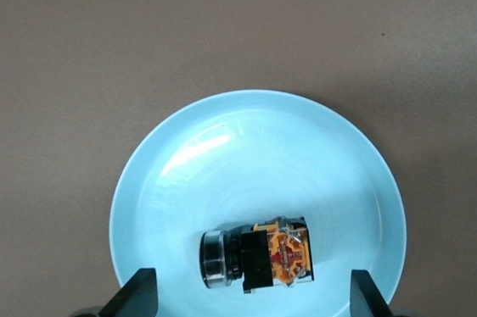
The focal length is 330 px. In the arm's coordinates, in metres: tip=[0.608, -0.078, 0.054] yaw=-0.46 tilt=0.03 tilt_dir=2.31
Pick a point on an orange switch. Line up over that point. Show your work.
Orange switch: pixel (259, 258)
Going straight down, the gripper lands at: (258, 265)
Offset right in the picture ~ 0.001 m
Offset up in the picture ~ 0.004 m
Picture right, in the arm's axes = (cos(yaw), sin(yaw)) = (cos(-0.46), sin(-0.46)) = (0.896, -0.444)
Picture up, in the arm's axes = (-sin(yaw), cos(yaw)) = (0.444, 0.896)
Move = offset right * picture right + offset up * picture up = 0.001 * (0.896, -0.444) + 0.004 * (0.444, 0.896) = (0.003, 0.003) m
Target = tip + move = (0.608, -0.078) + (0.003, 0.003) = (0.611, -0.075) m
Distance to move = sqrt(0.003**2 + 0.003**2) = 0.004 m
Lined up before the move (within 0.02 m)? 0.004 < 0.02, so yes
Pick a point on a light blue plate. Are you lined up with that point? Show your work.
Light blue plate: pixel (255, 152)
Going straight down, the gripper lands at: (258, 265)
Offset right in the picture ~ -0.002 m
Offset up in the picture ~ 0.065 m
Picture right, in the arm's axes = (cos(yaw), sin(yaw)) = (cos(-0.46), sin(-0.46)) = (0.896, -0.444)
Picture up, in the arm's axes = (-sin(yaw), cos(yaw)) = (0.444, 0.896)
Move = offset right * picture right + offset up * picture up = -0.002 * (0.896, -0.444) + 0.065 * (0.444, 0.896) = (0.027, 0.059) m
Target = tip + move = (0.608, -0.078) + (0.027, 0.059) = (0.635, -0.019) m
Distance to move = sqrt(0.027**2 + 0.059**2) = 0.065 m
Lined up (within 0.02 m)? 0.065 >= 0.02, so no
